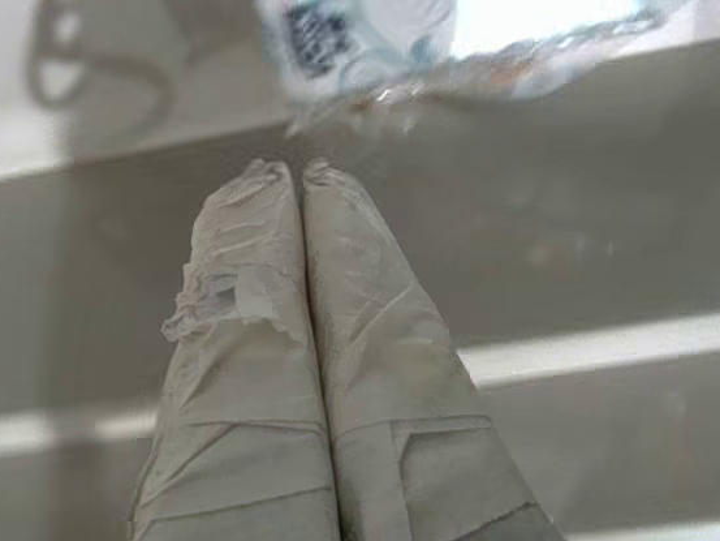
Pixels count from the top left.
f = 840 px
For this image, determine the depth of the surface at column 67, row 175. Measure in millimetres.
Around 356 millimetres.
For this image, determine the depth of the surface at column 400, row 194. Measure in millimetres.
Around 322 millimetres.
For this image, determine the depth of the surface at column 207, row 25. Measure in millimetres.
Around 334 millimetres.
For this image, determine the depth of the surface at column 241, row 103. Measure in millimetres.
Around 354 millimetres.
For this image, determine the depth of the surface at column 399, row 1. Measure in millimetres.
Around 239 millimetres.
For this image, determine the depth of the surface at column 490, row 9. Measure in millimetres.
Around 242 millimetres.
